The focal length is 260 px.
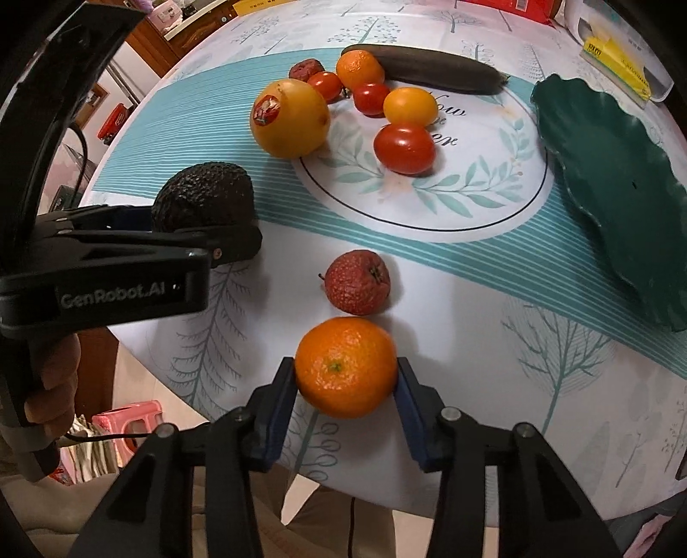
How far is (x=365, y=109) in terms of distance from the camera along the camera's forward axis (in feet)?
0.49

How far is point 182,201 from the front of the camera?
105 mm

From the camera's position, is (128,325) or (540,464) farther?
(128,325)

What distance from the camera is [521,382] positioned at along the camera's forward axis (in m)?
0.11

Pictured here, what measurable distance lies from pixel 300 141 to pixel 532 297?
161 mm

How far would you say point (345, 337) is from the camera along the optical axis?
0.344ft

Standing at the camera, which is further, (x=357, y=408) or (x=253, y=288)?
(x=253, y=288)

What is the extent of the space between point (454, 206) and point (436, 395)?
105 millimetres

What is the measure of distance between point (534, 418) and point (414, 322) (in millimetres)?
92

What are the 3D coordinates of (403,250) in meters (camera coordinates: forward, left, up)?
(0.138, -0.032, 0.024)

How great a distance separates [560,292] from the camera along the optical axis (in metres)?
0.12

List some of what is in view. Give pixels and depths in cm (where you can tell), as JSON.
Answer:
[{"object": "long dark cucumber", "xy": [442, 75]}, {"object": "sticker", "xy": [266, 111], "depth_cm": 11.9}, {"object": "red lychee-like fruit", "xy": [357, 281], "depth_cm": 11.2}, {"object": "orange mandarin", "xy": [346, 367], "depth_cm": 9.9}, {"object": "round leaf-print mat", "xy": [472, 189], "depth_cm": 13.6}, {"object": "dark green plate", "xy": [614, 180]}]

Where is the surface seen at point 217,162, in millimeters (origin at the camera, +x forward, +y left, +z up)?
(124, 73, 76)

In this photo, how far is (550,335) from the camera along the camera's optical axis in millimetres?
112

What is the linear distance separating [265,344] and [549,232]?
0.18 m

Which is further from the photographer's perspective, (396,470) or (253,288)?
(253,288)

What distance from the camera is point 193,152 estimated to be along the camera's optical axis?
0.19m

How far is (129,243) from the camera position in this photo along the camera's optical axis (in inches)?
2.86
